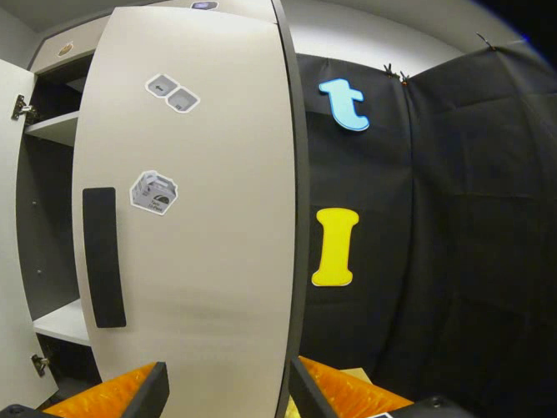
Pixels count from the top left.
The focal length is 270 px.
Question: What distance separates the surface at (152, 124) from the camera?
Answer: about 28.0 cm

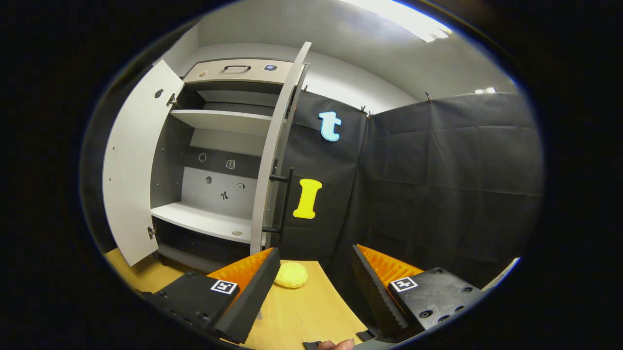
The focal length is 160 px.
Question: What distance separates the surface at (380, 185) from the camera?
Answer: about 105.5 cm

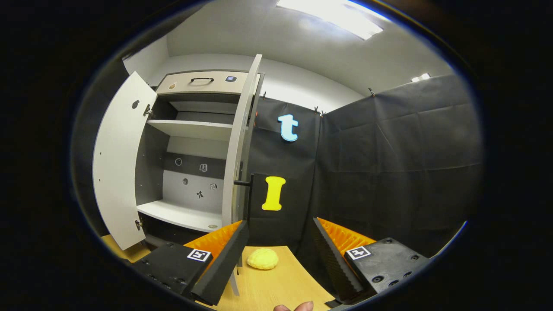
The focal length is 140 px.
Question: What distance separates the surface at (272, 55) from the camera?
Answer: about 192.3 cm

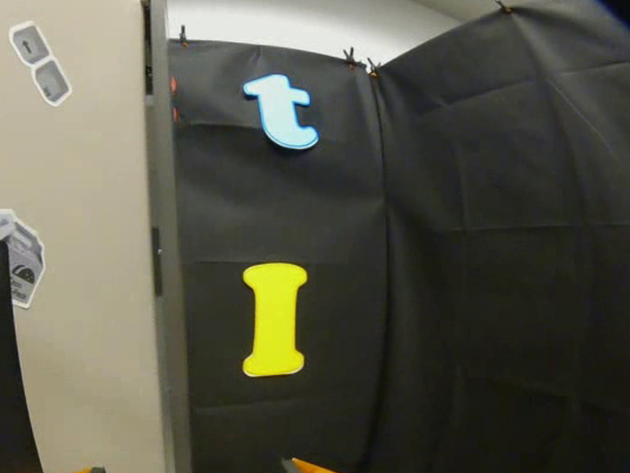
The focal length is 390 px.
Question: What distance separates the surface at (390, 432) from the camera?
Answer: about 107.6 cm

